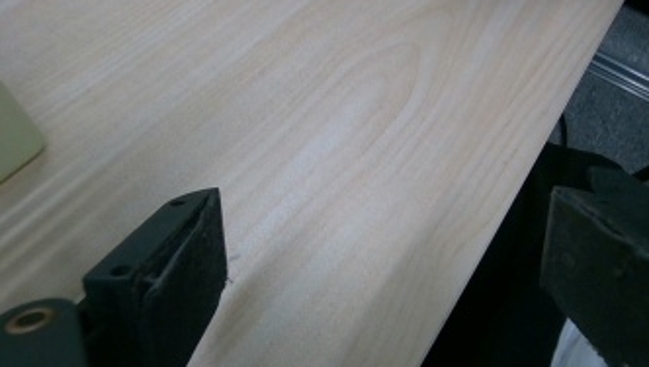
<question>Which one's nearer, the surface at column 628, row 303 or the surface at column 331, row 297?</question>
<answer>The surface at column 628, row 303.</answer>
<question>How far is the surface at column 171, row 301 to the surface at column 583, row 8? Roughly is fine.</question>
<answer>Approximately 21 centimetres.</answer>
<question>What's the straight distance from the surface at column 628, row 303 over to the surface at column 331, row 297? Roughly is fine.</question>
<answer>Approximately 7 centimetres.</answer>
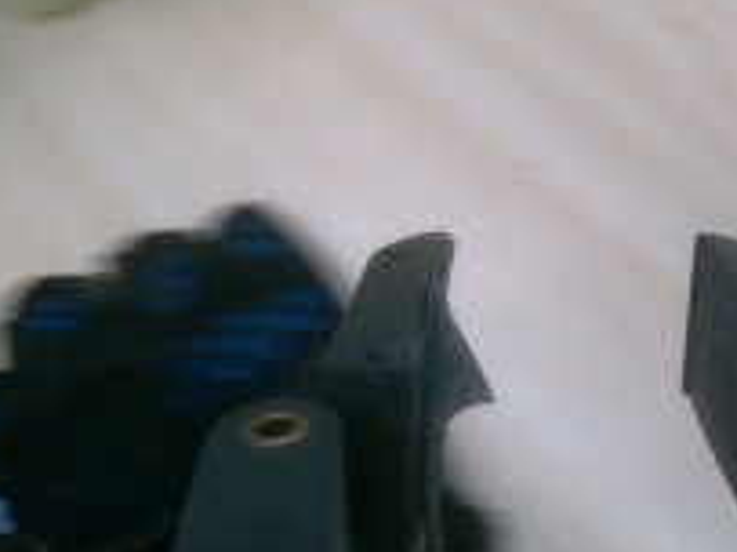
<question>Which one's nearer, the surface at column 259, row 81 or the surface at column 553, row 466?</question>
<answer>The surface at column 553, row 466.</answer>
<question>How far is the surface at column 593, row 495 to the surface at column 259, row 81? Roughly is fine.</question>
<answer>Approximately 15 centimetres.</answer>
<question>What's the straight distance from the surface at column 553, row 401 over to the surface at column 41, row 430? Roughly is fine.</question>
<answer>Approximately 11 centimetres.</answer>
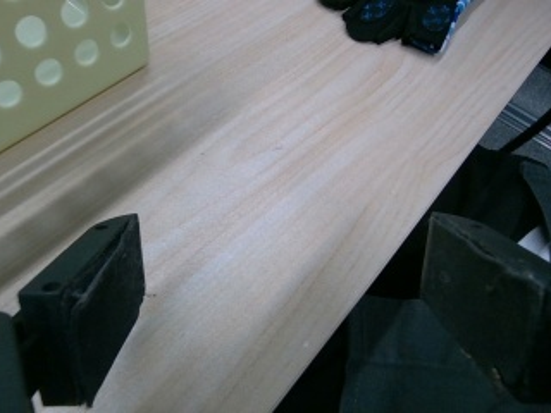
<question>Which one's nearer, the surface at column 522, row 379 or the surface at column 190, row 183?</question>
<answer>The surface at column 522, row 379.</answer>
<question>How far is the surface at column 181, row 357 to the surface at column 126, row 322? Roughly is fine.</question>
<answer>Approximately 3 centimetres.</answer>
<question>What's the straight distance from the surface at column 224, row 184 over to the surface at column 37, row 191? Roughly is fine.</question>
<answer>Approximately 6 centimetres.</answer>
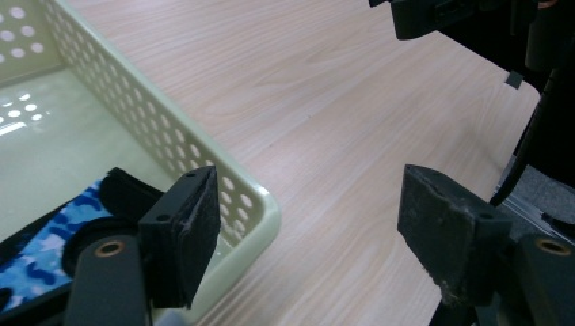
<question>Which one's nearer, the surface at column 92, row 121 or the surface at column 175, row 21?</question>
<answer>The surface at column 92, row 121.</answer>
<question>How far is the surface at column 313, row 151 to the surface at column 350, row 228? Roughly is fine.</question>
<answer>Approximately 8 centimetres.</answer>
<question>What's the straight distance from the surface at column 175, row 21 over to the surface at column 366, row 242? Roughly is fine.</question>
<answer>Approximately 34 centimetres.</answer>
